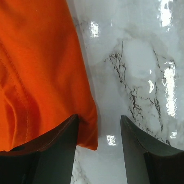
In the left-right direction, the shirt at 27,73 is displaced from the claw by 6.0 cm left.
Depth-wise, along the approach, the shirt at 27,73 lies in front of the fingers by 2.3 cm.
